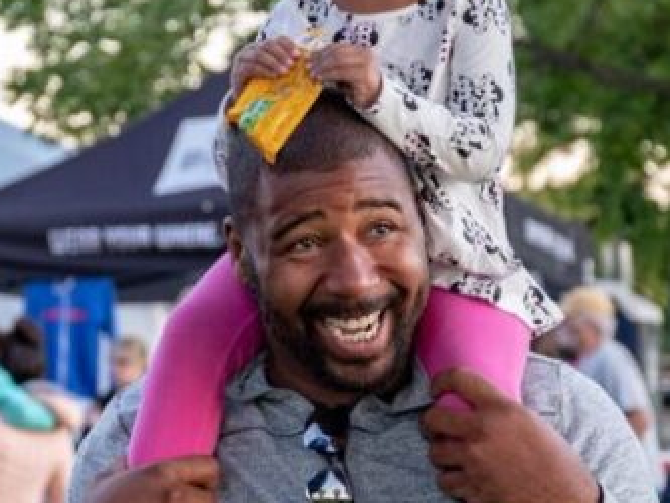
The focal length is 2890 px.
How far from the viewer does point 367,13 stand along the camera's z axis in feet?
12.7

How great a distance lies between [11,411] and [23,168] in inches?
326

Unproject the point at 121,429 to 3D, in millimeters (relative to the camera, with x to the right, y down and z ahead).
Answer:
(-268, 224, 3630)

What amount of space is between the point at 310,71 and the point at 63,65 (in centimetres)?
1817

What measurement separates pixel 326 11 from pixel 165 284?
410 inches

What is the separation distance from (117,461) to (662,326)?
49514 mm

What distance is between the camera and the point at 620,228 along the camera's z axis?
25582 mm

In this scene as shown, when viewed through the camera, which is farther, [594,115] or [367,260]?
[594,115]

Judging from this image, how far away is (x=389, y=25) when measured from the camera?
3.85 meters

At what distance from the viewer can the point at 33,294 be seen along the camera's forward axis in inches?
584

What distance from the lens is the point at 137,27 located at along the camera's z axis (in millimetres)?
19601

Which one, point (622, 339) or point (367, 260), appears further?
point (622, 339)

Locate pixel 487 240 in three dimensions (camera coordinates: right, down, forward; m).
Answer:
(0.19, -0.01, 3.64)

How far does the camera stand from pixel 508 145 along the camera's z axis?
3779mm

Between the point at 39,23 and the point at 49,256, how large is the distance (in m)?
7.69

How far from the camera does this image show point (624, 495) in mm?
3263

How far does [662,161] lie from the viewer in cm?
2490

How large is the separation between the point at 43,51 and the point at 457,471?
62.6ft

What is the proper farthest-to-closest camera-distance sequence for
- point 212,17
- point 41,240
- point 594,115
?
point 594,115, point 212,17, point 41,240

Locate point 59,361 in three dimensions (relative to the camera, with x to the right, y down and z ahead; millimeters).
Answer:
(-1433, 571, 14981)

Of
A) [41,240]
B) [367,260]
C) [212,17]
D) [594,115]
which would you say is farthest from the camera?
[594,115]

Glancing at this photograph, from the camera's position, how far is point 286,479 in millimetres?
3350
